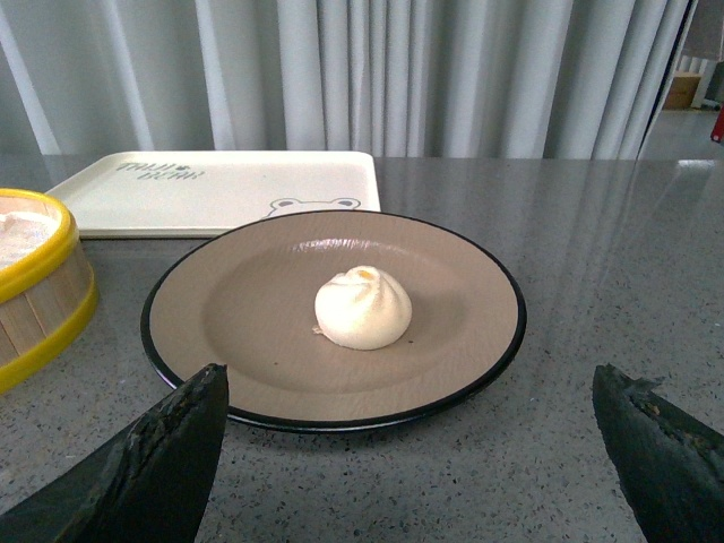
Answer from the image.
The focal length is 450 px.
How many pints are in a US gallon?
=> There are 8 US pints in a US gallon.
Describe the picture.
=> A small pale bun sits on a brown, black-rimmed plate on a speckled grey table, with a cream tray behind it, a yellow-rimmed container to the left and two dark gripper fingers in front.
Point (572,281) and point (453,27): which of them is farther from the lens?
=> point (453,27)
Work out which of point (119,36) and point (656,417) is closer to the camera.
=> point (656,417)
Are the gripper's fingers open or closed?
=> The gripper's fingers are wide open.
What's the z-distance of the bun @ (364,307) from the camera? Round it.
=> 25cm
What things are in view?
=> A bun, a brown plate with a black rim, a cream tray, a round yellow-rimmed container, a grey speckled table, a curtain and two dark gripper fingers are in view.
